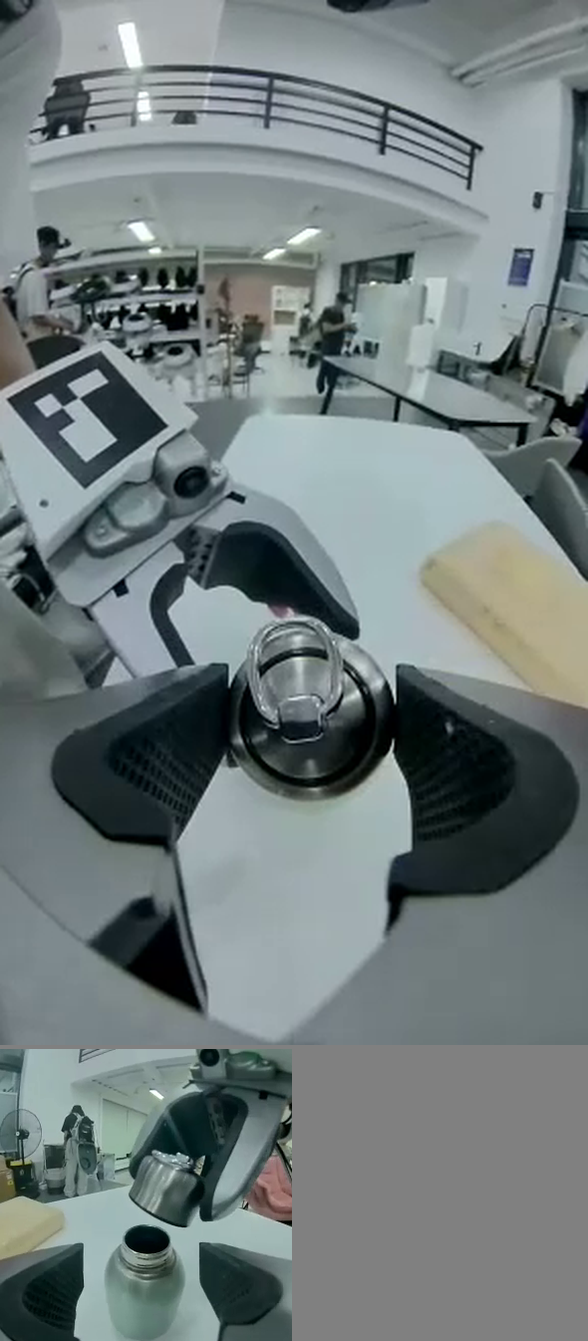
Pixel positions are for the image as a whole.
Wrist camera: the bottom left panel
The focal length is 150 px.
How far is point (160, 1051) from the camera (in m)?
2.151
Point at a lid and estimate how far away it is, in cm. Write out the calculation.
Location: (169, 1184)
Edges: (156, 1216), (181, 1153)
Apparent size = √((181 − 156)² + (1216 − 1153)²) = 68 px
Real size ≈ 4.5 cm
Distance = focal length × real size ÷ apparent size = 150 × 4.5 ÷ 68 = 9.9 cm
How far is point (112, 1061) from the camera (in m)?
2.560
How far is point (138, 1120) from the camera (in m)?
5.256
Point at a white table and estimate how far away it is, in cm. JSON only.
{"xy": [71, 1214], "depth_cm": 36.1}
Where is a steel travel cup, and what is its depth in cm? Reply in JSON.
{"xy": [142, 1283], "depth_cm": 8.8}
